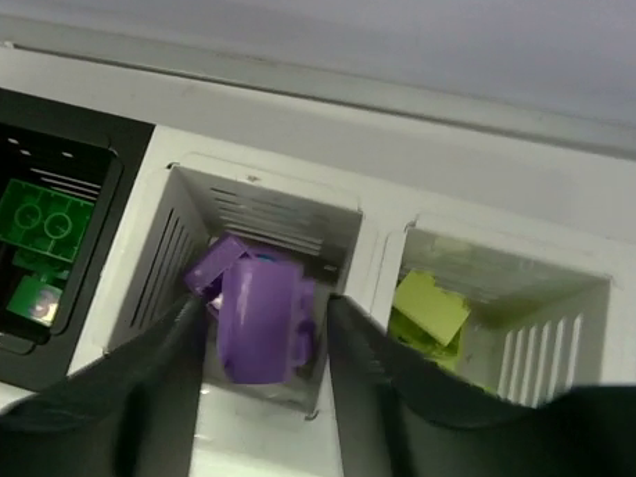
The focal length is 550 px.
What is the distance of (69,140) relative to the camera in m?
0.203

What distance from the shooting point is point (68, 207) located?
0.849 ft

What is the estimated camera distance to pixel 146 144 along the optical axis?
20.3cm

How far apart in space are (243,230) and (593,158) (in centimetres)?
23.8

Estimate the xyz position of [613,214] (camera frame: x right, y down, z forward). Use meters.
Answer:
(0.181, -0.015, 0.354)

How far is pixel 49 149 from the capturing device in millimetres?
216

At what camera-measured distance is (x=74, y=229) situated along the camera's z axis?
0.257 metres

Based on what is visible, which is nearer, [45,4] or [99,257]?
[99,257]

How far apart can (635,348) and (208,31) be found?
0.301 meters

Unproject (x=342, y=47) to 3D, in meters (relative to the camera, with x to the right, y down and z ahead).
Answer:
(0.016, -0.124, 0.355)

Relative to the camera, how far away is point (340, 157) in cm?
34.9

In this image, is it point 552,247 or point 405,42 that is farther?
point 405,42

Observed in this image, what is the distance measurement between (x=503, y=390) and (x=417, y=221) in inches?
4.64

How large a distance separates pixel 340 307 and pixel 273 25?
25.8 cm

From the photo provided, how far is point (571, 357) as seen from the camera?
21.6cm

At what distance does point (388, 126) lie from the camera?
358mm

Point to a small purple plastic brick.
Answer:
[269,294]

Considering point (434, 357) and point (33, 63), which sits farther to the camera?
point (33, 63)
